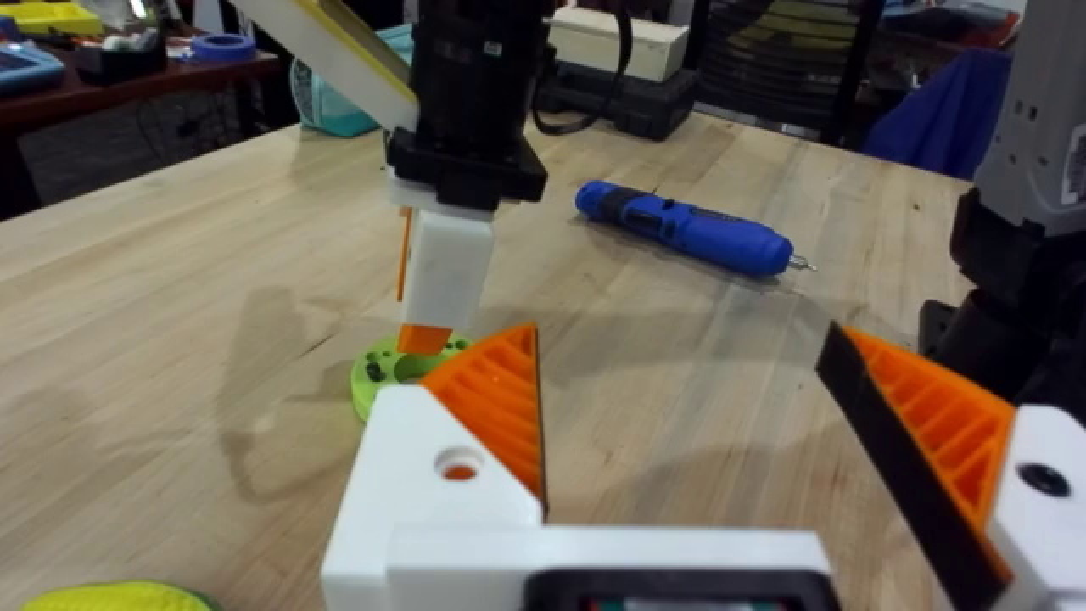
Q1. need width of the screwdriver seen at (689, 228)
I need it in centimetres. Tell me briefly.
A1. To fit around the screwdriver seen at (689, 228), the fingers should spread 4.7 centimetres.

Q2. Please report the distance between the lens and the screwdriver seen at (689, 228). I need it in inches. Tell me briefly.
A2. The camera sees the screwdriver seen at (689, 228) at a depth of 22.6 inches.

